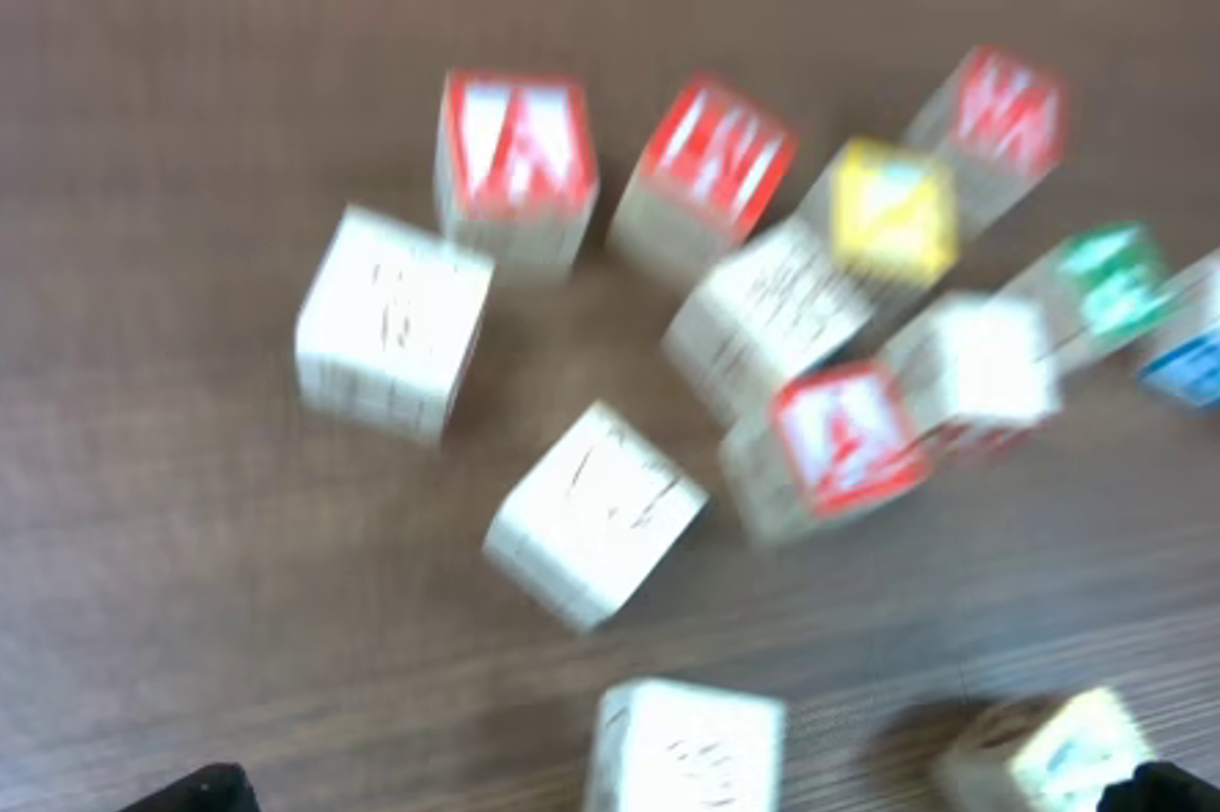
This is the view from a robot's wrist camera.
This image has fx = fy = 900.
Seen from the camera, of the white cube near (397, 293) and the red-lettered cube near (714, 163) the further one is the red-lettered cube.
